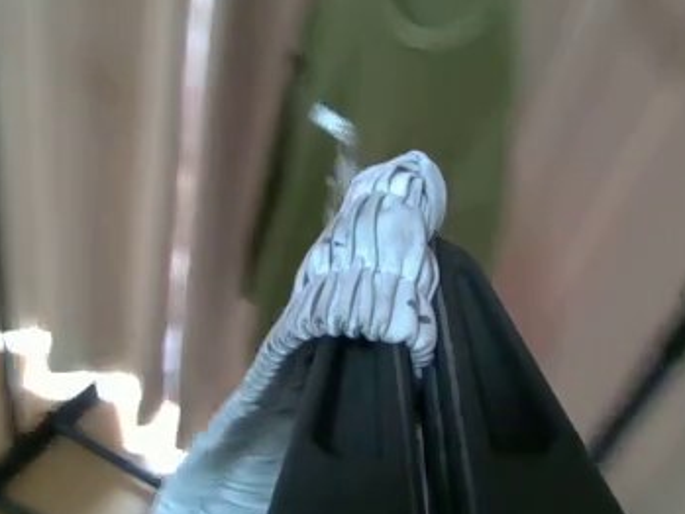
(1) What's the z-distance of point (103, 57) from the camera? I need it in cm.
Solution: approximately 70.5 centimetres
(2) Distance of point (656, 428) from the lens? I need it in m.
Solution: approximately 0.790 metres
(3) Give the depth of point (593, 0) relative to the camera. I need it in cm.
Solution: approximately 55.8 centimetres
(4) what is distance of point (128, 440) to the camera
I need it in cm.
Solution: approximately 105.9 centimetres
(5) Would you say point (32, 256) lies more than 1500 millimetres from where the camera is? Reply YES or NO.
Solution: NO
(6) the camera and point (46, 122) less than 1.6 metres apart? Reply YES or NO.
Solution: YES
